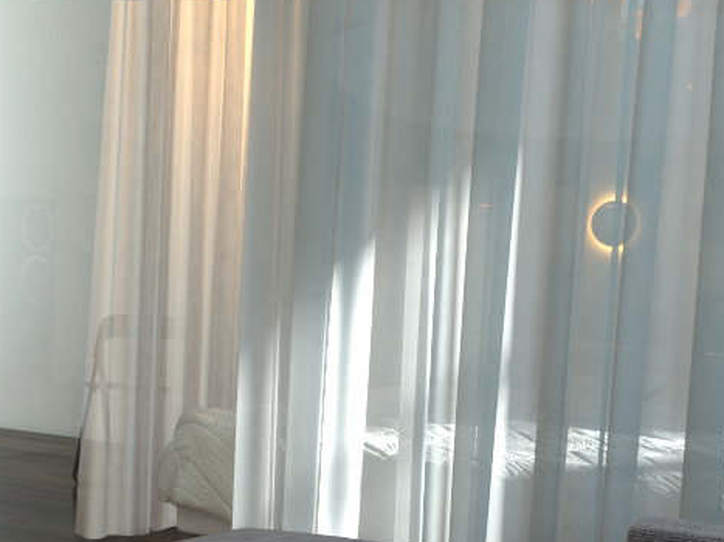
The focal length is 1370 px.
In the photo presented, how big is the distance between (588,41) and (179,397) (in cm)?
130

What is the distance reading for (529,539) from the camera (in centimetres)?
292

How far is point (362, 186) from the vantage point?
3.15 meters

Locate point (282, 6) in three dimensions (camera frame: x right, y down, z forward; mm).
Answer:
(-186, -609, 3275)

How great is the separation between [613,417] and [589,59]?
732mm

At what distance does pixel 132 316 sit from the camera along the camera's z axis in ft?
11.4

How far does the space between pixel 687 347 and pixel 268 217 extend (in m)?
1.04

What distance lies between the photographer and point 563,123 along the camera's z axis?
2918mm

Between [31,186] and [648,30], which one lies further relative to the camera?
[31,186]

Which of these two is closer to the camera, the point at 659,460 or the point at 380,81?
the point at 659,460

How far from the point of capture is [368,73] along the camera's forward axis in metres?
3.16

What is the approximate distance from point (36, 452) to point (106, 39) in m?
1.10

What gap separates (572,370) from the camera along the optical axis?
2.89m

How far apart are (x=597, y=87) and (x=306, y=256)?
0.77 m

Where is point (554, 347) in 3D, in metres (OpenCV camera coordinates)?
(0.40, 0.16, 2.91)

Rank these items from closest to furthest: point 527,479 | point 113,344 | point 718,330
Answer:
1. point 718,330
2. point 527,479
3. point 113,344

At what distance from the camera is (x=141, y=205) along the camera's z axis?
3.47 m

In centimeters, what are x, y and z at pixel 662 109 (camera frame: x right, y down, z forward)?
(59, -32, 282)

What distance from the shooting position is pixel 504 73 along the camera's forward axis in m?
2.99

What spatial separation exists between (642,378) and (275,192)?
986 millimetres

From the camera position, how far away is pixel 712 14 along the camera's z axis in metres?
2.77

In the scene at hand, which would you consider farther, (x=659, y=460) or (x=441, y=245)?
(x=441, y=245)

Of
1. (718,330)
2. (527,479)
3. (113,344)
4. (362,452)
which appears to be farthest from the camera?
(113,344)
